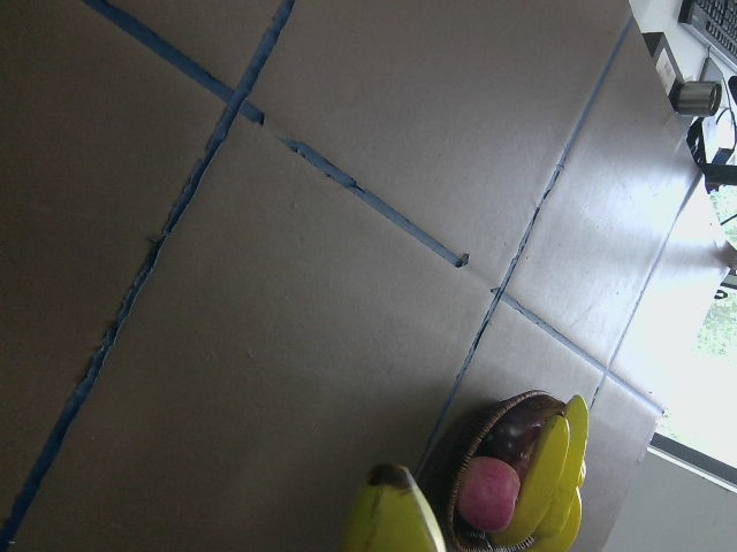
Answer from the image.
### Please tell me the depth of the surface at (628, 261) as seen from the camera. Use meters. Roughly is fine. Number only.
0.86

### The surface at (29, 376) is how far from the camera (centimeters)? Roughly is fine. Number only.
33

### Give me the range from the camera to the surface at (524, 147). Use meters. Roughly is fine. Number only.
0.60

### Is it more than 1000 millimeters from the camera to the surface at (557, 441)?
nope

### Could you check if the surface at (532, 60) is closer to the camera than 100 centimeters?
yep

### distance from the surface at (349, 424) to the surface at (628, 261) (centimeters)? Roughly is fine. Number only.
57

